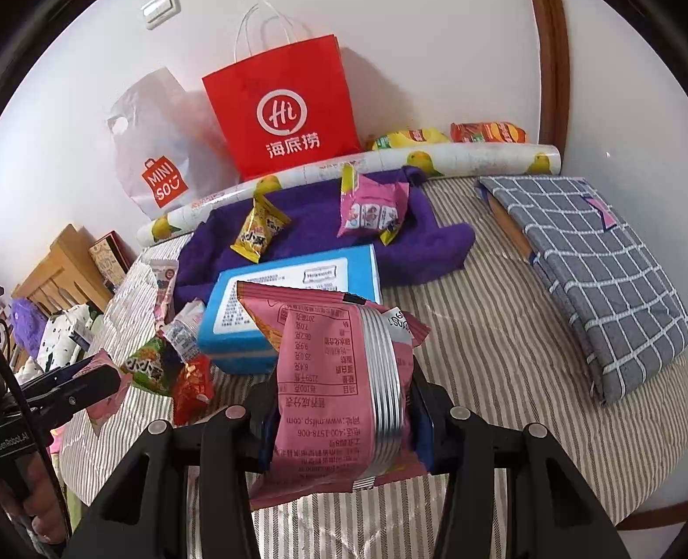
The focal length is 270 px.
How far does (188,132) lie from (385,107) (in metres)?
0.386

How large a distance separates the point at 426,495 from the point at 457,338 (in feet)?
0.442

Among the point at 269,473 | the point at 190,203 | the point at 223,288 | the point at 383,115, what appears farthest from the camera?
the point at 383,115

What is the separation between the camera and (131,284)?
413 millimetres

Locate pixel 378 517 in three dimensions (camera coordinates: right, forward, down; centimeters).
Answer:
(2.3, 13.1, 16.3)

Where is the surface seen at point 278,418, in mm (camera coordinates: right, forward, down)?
(-21, 77, 44)

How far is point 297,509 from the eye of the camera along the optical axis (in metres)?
0.143

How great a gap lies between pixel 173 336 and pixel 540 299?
0.381 meters

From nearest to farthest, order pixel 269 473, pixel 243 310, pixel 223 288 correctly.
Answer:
pixel 269 473 < pixel 243 310 < pixel 223 288

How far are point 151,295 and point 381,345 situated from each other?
1.423ft

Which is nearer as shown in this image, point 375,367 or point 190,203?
point 375,367

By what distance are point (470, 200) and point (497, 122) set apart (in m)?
0.272

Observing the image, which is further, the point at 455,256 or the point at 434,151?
the point at 434,151

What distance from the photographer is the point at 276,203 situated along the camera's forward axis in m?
0.422

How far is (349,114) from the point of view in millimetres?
390

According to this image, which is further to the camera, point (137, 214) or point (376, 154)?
point (137, 214)

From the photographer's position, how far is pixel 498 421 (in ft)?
0.529

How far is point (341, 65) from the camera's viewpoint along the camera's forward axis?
1.072 ft

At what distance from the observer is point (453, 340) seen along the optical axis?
22.0 cm

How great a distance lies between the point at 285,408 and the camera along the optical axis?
7.2 cm

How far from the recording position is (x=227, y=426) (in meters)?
0.067

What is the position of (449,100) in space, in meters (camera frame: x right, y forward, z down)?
(0.219, 0.452, -0.383)

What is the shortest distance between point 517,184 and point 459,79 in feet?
0.973
